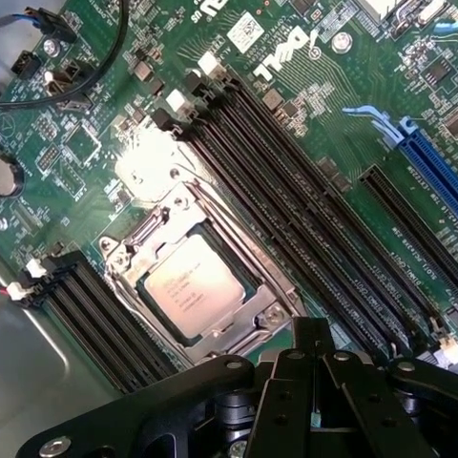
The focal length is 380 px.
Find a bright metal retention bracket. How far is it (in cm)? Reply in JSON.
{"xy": [175, 208], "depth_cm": 17.6}
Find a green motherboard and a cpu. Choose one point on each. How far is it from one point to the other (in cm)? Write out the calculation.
Green motherboard: at (287, 114), depth ≈ 16.1 cm
Cpu: at (189, 286), depth ≈ 17.9 cm
Difference across the image ≈ 8.9 cm
Depth difference = 17.9 − 16.1 = 1.8 cm
Total distance = √(difference across the image² + depth difference²) = √(8.9² + 1.8²) = 9.1 cm
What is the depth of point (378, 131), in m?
0.15
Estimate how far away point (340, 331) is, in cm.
17.1
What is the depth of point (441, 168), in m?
0.14
